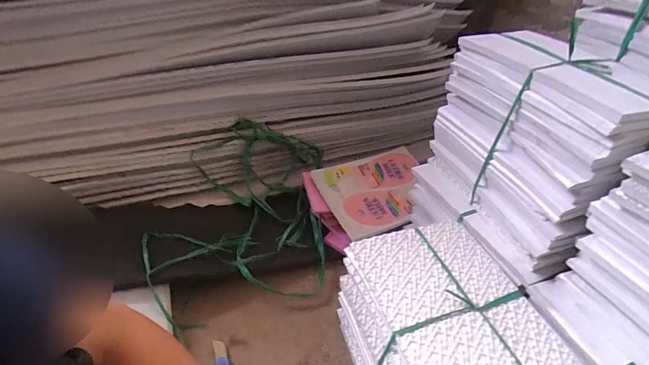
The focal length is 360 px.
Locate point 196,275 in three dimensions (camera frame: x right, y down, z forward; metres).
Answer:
(-0.240, 0.173, 0.674)

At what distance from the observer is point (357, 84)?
0.891 m

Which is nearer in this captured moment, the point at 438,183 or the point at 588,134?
the point at 588,134

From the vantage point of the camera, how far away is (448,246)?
1.685ft

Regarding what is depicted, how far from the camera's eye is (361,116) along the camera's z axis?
1.019 m

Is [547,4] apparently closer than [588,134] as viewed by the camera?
No

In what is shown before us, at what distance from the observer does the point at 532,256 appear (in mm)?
488

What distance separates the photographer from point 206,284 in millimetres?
673

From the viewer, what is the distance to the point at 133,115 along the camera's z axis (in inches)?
33.09

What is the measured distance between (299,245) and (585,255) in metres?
0.501

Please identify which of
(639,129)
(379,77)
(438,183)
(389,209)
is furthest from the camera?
(379,77)

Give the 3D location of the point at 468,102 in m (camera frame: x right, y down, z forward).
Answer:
(0.227, -0.126, 0.568)

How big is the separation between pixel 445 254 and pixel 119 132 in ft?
2.431

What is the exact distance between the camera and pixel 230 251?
711 millimetres

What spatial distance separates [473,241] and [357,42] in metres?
0.566

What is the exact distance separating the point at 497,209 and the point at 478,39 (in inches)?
10.35

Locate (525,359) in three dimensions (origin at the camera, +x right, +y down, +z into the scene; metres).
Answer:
(0.219, 0.192, 0.391)

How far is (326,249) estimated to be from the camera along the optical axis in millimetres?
793

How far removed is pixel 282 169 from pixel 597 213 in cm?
63.4

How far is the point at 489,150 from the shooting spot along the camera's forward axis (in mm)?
528

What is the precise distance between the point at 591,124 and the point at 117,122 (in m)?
0.884

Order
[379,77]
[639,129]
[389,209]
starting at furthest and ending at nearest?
[379,77], [389,209], [639,129]

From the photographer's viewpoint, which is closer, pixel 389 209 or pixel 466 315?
pixel 466 315
